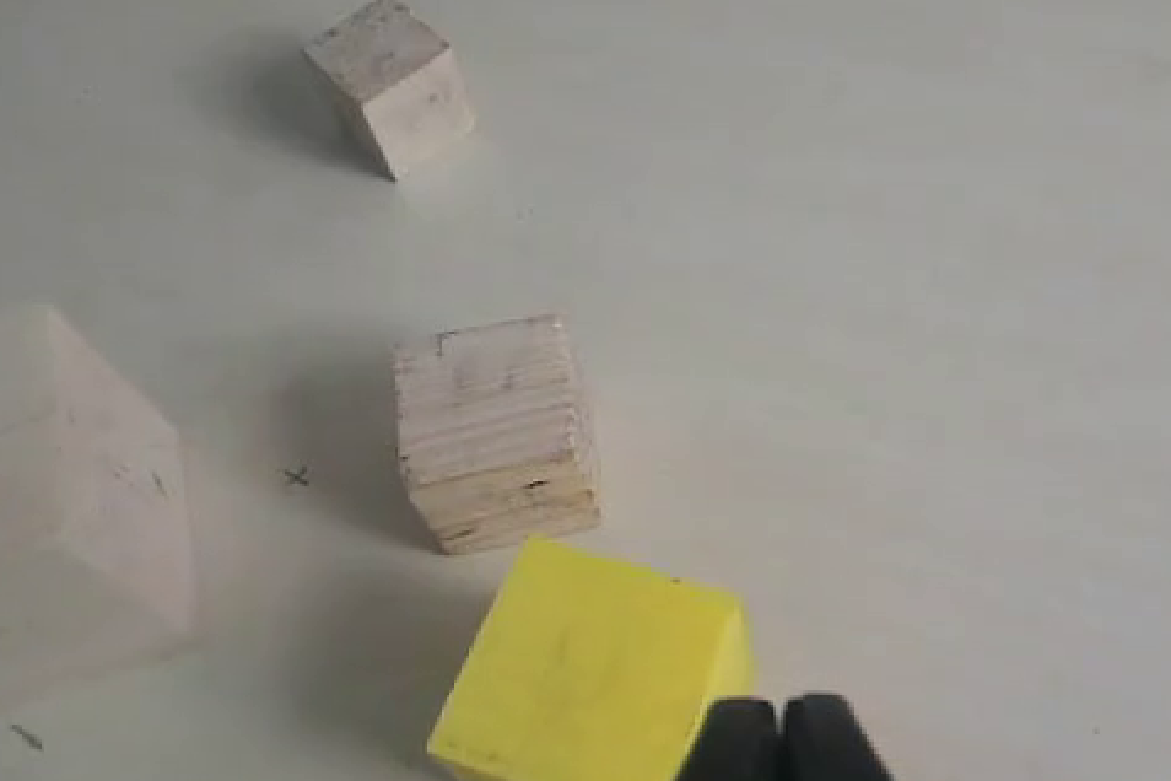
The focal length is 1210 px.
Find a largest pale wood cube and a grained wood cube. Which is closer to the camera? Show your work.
Largest pale wood cube: pixel (72, 514), depth: about 31.0 cm
Grained wood cube: pixel (494, 431), depth: about 34.3 cm
Comparison: 31.0 < 34.3
Closer to the camera: largest pale wood cube
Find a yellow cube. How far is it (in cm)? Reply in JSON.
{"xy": [592, 686], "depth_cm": 29.5}
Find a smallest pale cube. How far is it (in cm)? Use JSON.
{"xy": [394, 79], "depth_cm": 41.8}
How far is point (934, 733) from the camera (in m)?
0.345
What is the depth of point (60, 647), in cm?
35.2
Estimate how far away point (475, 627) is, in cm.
36.7
